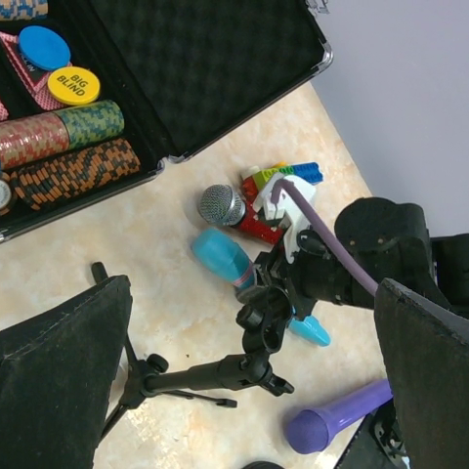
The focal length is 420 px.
Distance from the claw tips to the tripod stand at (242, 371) is estimated at 14 cm.
The purple microphone is located 40 cm from the end effector's fingertips.
